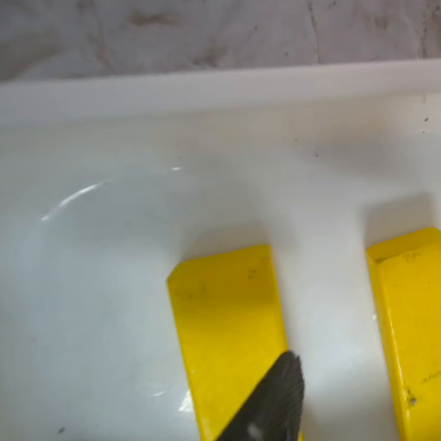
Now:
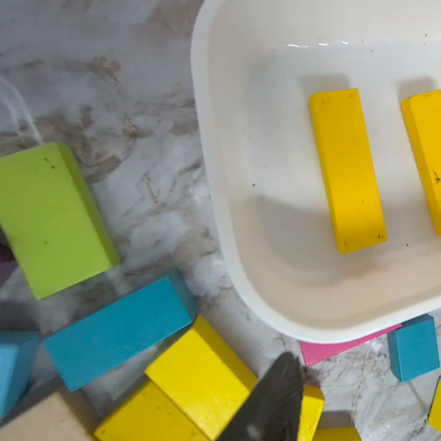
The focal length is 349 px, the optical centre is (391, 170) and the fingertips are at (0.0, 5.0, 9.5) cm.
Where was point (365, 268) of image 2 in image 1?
out of view
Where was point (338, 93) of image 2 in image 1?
[229, 265]
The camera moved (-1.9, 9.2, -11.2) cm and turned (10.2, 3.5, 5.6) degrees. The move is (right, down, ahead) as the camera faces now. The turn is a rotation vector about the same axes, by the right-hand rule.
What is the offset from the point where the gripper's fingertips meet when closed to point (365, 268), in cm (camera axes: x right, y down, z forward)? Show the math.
Same point in image 1: out of view, so can't triangulate
Depth by eye: about 21.3 cm
Right of the camera: about -1.6 cm
Down from the camera: about 5.6 cm
From the fingertips = (right, down, depth) - fingertips = (-1.6, 5.6, 21.3) - (0.0, 5.0, 9.5) = (-1.6, 0.6, 11.8) cm
Between the fingers? no
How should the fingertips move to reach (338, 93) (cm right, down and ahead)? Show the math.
Same point in image 1: (229, 265)
Lens distortion: small
With the camera's turn undone = (229, 265) rotated by (-10.2, -3.5, -5.6) degrees = (203, 359)
Parallax in y = 359 - 93 = 266 px
Pixels from centre = 359 - 170 = 189 px
Depth = (focal length * move down - pixels from centre * move ahead) / parallax = (349 * 9.2 - 189 * (-11.2)) / 266 = (3210.8 - (-2116.8)) / 266 = 5327.6 / 266 = 20.0 cm
Right of the camera: about -3.0 cm
Down from the camera: about -4.1 cm
From the fingertips = (right, down, depth) - fingertips = (-3.0, -4.1, 20.0) - (0.0, 5.0, 9.5) = (-3.0, -9.1, 10.5) cm
Between the fingers? no
